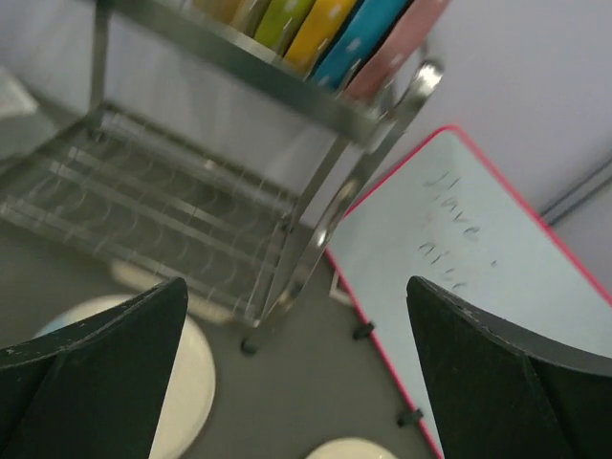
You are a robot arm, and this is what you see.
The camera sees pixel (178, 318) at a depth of 13.7 centimeters.
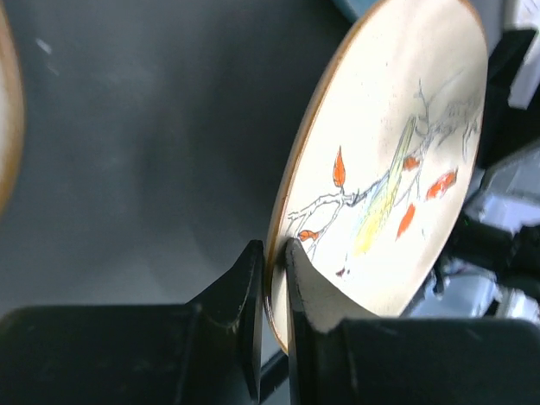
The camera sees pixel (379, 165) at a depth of 18.2 centimeters.
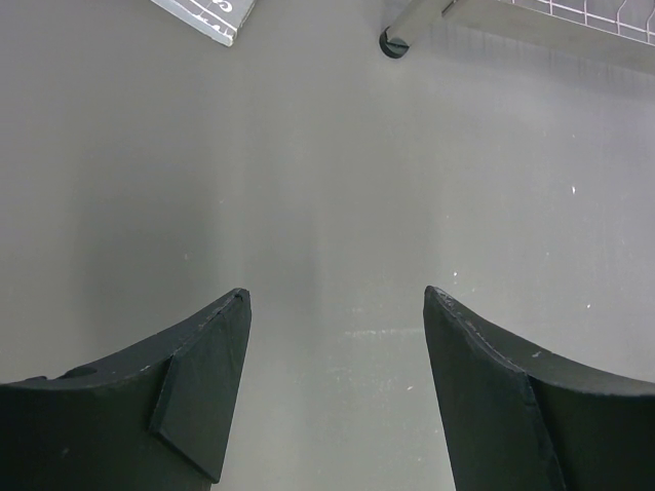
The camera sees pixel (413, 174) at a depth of 30.8 centimeters.
